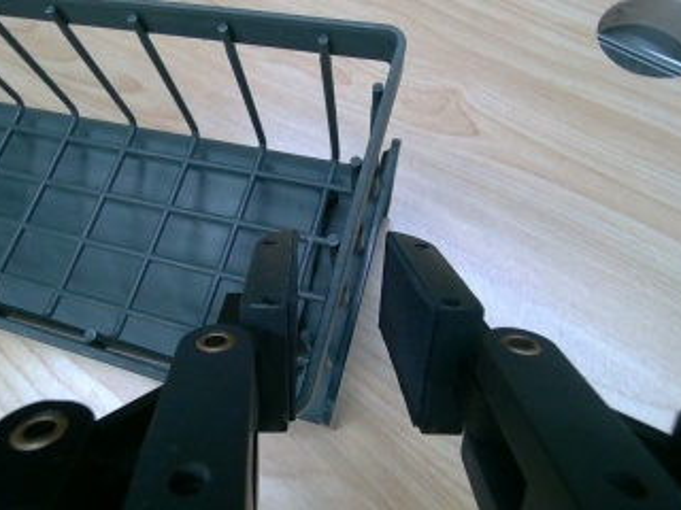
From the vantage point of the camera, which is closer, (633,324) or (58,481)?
(58,481)

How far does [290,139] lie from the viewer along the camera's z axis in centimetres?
22.2

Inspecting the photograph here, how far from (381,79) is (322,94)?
3.0cm

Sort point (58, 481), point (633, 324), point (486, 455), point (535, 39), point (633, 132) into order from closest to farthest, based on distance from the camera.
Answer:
point (58, 481) < point (486, 455) < point (633, 324) < point (633, 132) < point (535, 39)

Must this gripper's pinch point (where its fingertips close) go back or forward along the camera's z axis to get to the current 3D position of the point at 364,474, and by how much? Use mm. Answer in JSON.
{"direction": "forward", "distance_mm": 56}

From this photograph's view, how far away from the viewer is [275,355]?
0.248ft

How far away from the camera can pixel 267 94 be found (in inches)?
9.12

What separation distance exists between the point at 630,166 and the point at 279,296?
0.632 feet

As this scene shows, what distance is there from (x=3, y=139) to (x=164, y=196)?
0.284 ft

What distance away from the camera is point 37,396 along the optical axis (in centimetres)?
18.3

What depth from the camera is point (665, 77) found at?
0.738 ft

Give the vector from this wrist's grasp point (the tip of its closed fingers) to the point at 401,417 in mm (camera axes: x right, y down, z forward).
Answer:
(23, 54, 62)

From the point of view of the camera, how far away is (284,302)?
0.074m

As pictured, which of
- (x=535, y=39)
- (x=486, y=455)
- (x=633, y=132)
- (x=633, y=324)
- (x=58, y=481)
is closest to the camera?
(x=58, y=481)

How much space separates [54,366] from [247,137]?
0.446 ft

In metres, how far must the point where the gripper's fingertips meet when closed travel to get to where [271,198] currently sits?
0.088

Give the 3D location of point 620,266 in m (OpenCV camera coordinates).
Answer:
(0.110, 0.005, 0.191)

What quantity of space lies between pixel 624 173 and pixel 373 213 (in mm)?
117

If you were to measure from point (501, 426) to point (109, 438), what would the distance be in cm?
5.4

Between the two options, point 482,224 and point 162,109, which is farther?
point 162,109

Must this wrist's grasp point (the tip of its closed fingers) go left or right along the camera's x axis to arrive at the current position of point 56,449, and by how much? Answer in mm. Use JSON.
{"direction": "left", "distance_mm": 34}

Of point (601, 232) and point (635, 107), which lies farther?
point (635, 107)

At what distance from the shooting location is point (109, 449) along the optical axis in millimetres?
60

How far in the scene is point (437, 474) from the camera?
168 millimetres

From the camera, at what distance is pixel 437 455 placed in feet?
0.558

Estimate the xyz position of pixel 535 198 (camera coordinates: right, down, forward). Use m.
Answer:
(0.082, -0.024, 0.203)

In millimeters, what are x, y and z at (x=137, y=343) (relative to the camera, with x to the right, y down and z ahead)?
(-79, 34, 173)
